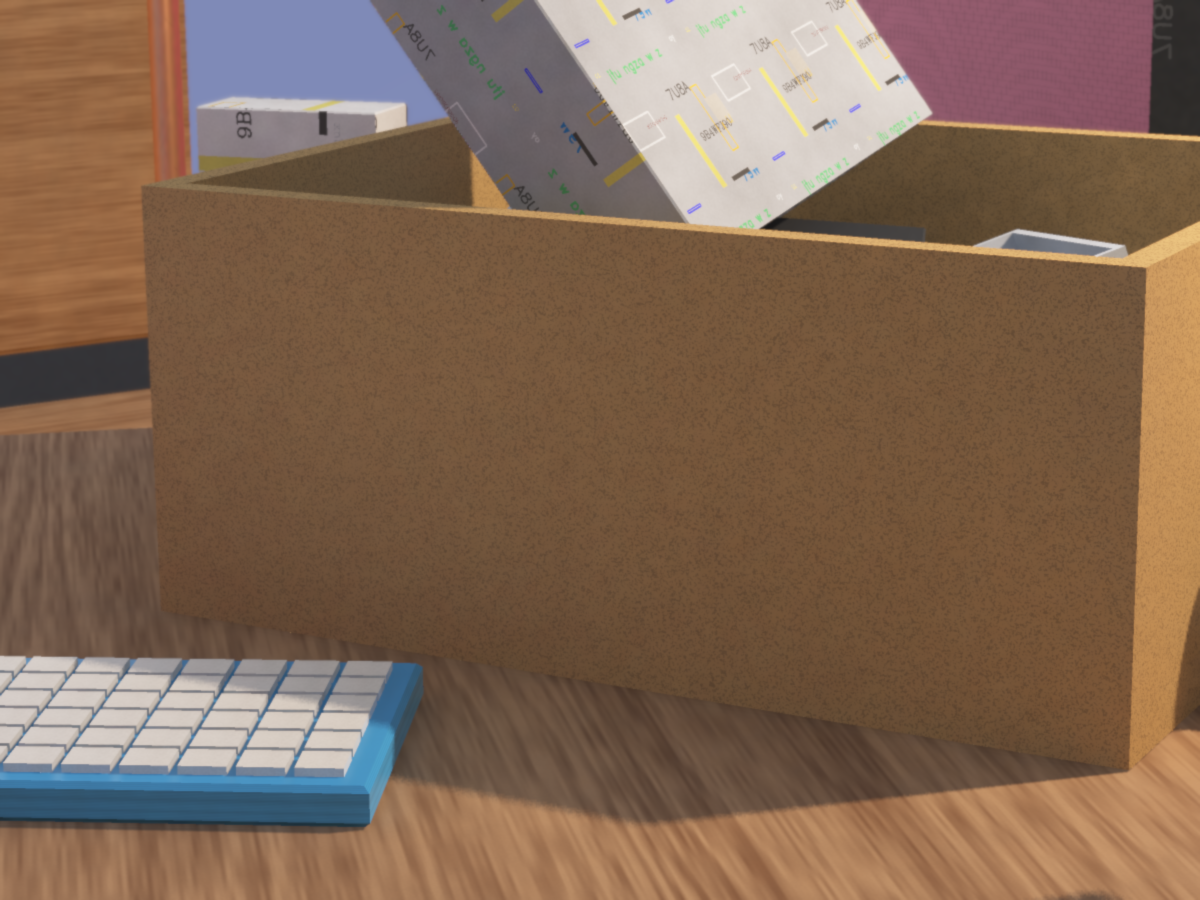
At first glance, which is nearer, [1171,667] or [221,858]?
[221,858]

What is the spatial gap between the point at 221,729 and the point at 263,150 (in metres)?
0.458

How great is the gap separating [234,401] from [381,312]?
0.261 feet

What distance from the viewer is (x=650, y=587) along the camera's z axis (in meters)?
1.063

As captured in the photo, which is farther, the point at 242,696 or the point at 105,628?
the point at 105,628

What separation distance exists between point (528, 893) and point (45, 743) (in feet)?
0.608

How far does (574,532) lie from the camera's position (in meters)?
1.074

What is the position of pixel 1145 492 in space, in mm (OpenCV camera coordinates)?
(179, 14, 971)

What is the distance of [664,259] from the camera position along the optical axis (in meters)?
1.031

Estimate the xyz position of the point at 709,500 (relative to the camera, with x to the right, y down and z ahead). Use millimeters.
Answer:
(39, 18, 1043)

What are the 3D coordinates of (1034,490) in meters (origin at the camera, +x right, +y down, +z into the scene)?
(0.144, 0.013, 0.982)

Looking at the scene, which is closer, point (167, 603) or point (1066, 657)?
point (1066, 657)

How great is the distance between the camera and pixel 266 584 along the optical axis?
114.7 centimetres

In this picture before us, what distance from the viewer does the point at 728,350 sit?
102.7 centimetres

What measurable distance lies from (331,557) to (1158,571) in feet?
1.050

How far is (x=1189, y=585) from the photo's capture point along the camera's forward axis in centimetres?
102.6

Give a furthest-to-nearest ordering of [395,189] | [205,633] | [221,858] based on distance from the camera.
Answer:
[395,189] → [205,633] → [221,858]

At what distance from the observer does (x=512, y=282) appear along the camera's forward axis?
3.489 ft

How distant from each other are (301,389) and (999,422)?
281 millimetres

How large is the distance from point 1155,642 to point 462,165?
1.466 feet

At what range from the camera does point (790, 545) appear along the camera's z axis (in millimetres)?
1032

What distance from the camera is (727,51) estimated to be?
3.747 ft

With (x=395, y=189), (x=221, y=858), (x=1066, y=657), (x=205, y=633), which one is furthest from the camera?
(x=395, y=189)
